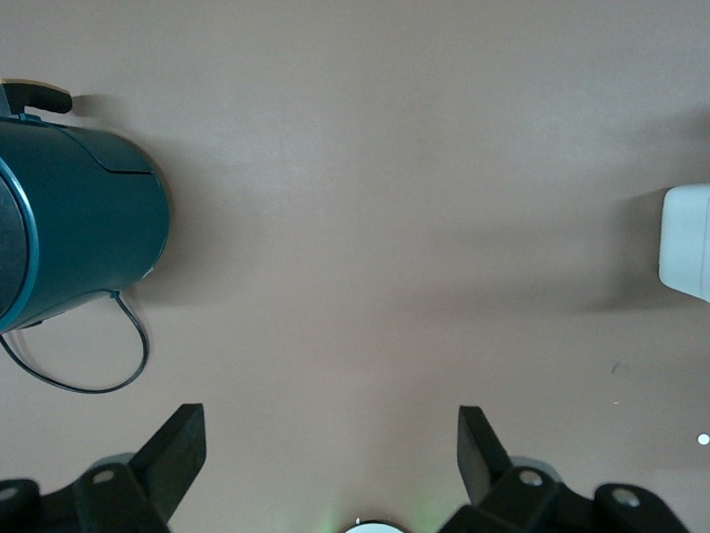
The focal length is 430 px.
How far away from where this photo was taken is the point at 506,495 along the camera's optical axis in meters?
0.099

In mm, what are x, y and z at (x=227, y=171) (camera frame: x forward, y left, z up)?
(605, 184, 141)

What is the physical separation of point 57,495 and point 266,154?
542mm

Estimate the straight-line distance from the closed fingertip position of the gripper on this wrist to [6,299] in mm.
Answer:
376

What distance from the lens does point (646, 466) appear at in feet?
2.197

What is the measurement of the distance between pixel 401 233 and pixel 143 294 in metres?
0.395

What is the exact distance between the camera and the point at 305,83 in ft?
1.901

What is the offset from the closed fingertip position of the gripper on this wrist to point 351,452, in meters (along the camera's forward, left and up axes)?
(0.517, 0.001, -0.225)

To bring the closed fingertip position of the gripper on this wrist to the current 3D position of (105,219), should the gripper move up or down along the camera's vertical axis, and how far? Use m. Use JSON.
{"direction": "up", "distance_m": 0.119}

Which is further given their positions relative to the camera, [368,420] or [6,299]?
[368,420]

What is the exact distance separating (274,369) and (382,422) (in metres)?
0.187

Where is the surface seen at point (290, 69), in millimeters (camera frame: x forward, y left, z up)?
(577, 92, 272)

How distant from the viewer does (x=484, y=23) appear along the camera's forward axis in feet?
1.830

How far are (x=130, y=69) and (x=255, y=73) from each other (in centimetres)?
17.4

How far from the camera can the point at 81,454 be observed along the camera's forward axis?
69.9 centimetres

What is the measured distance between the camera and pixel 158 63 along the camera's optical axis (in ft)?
1.906

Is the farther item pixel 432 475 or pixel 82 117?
pixel 432 475

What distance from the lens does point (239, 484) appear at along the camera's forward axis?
0.700m

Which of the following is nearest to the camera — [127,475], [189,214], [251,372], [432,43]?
[127,475]

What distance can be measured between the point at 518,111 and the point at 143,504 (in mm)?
613

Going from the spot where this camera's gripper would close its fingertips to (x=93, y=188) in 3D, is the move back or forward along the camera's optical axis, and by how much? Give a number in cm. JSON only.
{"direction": "forward", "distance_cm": 29.1}

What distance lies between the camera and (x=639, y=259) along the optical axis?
1.997 feet

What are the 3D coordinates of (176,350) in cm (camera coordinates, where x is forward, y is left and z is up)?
(65.9, 27.9, -12.2)

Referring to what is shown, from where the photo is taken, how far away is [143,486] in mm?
112

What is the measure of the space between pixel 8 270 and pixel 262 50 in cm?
39.8

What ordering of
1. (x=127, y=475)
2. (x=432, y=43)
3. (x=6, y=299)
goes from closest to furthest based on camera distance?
(x=127, y=475), (x=6, y=299), (x=432, y=43)
